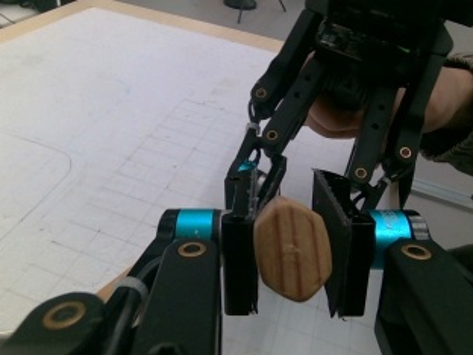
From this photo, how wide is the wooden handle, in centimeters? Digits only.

1.7

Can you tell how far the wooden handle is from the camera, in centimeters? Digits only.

7.5

